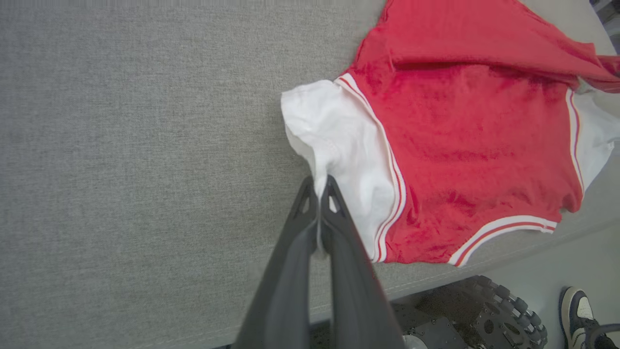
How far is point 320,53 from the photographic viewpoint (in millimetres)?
202

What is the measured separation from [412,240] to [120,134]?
0.754ft

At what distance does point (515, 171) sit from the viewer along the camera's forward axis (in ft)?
0.786

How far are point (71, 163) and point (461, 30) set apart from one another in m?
0.358

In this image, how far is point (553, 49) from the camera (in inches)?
11.28

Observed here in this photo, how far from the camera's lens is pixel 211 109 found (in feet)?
0.563

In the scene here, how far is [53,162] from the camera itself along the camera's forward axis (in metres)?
0.141

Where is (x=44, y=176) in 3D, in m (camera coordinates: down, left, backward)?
(0.006, 0.165, -0.139)

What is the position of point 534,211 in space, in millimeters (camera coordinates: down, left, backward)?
(48, -240, -242)

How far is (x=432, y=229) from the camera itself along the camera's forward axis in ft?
0.661

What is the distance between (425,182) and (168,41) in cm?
23.2

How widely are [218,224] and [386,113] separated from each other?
0.533ft

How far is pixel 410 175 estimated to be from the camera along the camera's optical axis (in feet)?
0.656

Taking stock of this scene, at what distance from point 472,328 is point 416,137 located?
346 millimetres

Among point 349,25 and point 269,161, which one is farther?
point 349,25

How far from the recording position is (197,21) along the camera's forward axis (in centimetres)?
18.0

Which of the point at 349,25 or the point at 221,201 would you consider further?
the point at 349,25

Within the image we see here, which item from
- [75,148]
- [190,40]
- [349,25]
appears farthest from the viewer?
[349,25]

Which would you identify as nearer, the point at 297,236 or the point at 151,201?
the point at 297,236

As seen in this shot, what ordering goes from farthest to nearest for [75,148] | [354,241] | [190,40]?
[190,40], [75,148], [354,241]

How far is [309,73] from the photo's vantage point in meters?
0.196

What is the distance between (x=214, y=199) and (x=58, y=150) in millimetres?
101

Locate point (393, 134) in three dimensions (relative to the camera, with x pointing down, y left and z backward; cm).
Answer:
(-2.8, -7.2, -20.3)
